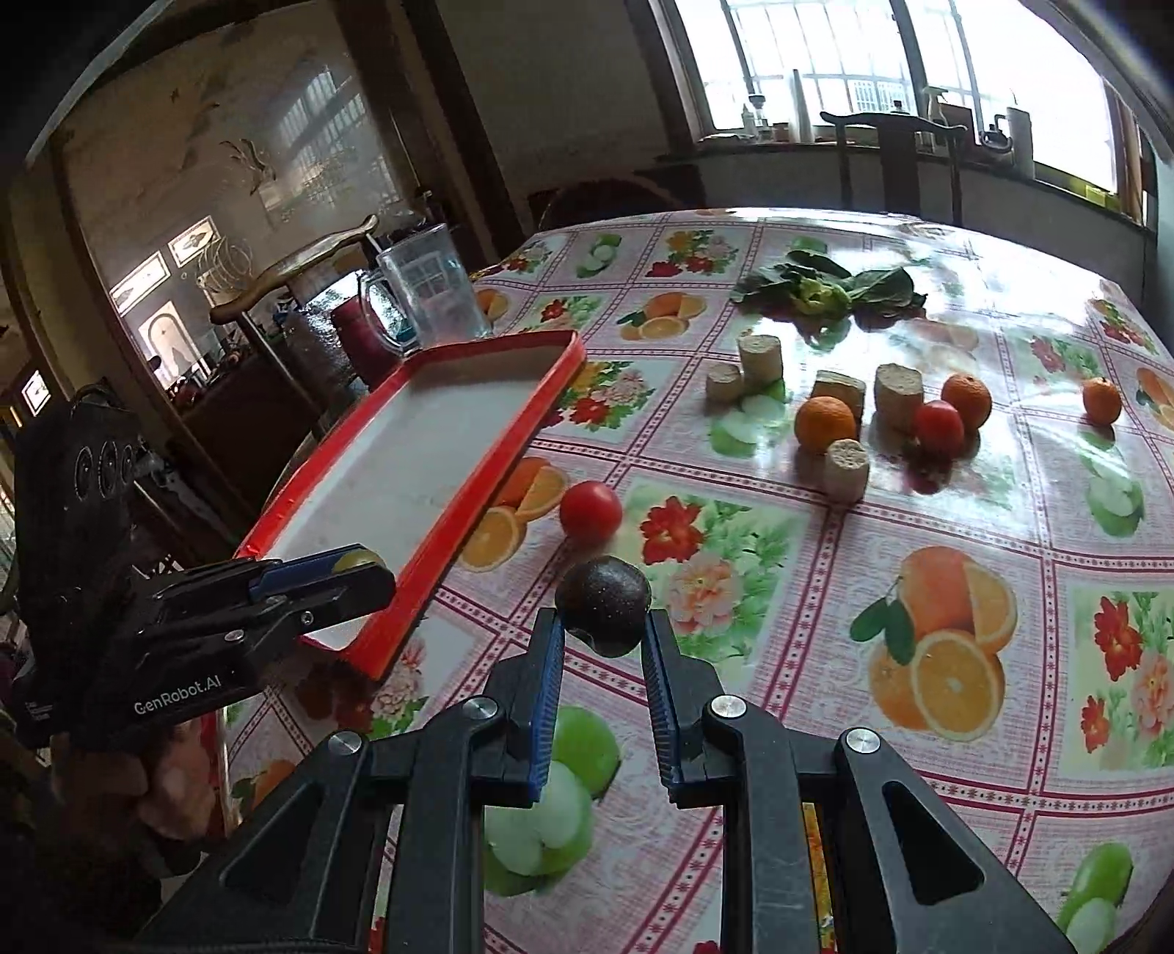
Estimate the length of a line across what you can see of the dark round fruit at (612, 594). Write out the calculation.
Real span: about 2.4 cm
Edge pixels: (580, 639), (633, 566)
Apparent span = sqrt((633 - 580)^2 + (639 - 566)^2) = 90 px
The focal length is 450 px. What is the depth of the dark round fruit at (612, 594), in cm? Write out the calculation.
Depth = focal length * real span / apparent span = 450 * 2.4 / 90 = 12.0 cm
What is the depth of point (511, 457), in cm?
28.3
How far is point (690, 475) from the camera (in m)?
0.25
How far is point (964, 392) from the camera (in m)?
0.20
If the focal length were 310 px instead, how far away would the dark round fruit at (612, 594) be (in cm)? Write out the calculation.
Depth = focal length * real span / apparent span = 310 * 2.4 / 90 = 8.3 cm
